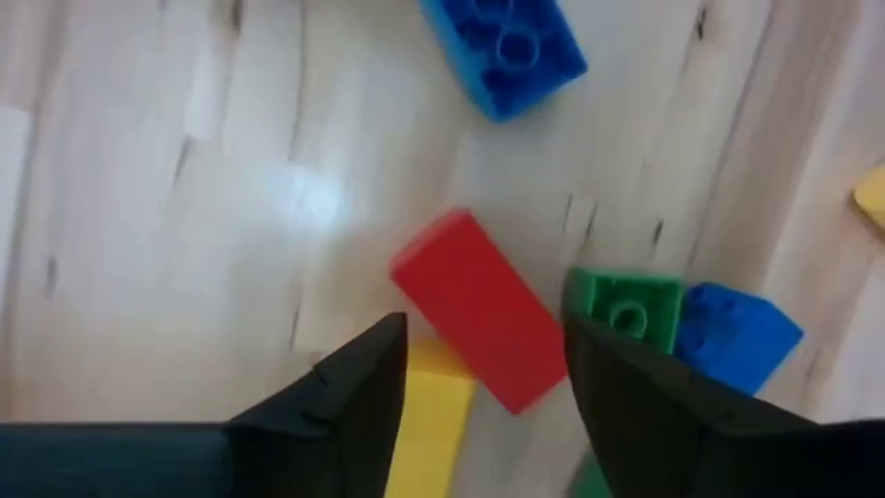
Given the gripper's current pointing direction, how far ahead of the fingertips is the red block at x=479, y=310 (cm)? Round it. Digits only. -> 2
